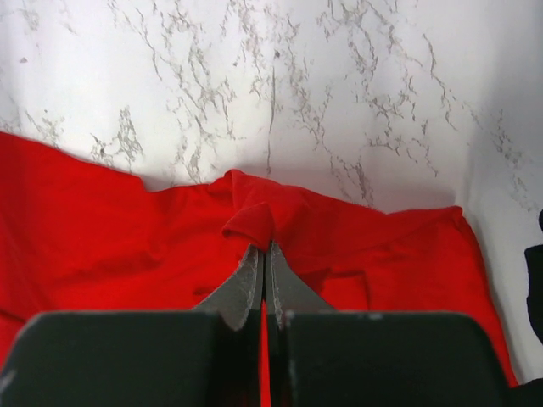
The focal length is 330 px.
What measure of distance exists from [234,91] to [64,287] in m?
0.298

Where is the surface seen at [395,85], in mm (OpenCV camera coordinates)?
(91, -86, 238)

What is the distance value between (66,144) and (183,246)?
0.181m

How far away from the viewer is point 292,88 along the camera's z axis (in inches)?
10.39

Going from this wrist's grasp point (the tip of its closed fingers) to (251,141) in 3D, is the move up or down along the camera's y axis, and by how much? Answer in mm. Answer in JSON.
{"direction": "up", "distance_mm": 74}

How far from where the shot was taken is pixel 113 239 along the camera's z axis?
1.122 ft

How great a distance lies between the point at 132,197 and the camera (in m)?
0.324

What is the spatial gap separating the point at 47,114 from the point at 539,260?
1.442 ft

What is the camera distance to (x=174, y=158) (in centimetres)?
31.0

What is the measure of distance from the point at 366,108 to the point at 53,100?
1.073 ft

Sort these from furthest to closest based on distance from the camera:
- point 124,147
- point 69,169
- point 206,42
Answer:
point 69,169, point 124,147, point 206,42

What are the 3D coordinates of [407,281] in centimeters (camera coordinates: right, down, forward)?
(10.3, 5.7, 24.6)

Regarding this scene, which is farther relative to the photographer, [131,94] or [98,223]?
[98,223]

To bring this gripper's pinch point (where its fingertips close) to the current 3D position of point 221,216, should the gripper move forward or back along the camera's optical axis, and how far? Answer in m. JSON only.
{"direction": "forward", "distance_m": 0.141}

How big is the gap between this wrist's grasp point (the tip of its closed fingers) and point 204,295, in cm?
18.1

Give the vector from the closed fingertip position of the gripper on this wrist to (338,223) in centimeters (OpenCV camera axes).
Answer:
(5.4, -0.6, 10.0)

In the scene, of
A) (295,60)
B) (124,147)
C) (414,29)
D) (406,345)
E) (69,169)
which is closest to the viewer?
(406,345)

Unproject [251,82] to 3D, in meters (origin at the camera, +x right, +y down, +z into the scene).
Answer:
(-0.015, -0.101, 0.275)

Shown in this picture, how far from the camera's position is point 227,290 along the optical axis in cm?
9.2

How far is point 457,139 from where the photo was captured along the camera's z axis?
22.9cm

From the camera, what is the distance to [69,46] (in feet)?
1.104

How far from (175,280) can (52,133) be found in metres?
0.216

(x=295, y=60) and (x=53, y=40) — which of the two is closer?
(x=295, y=60)

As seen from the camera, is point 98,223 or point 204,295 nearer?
point 204,295

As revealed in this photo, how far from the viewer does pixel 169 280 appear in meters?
0.318

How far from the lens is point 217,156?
0.966ft

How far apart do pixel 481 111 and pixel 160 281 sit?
30.3 centimetres
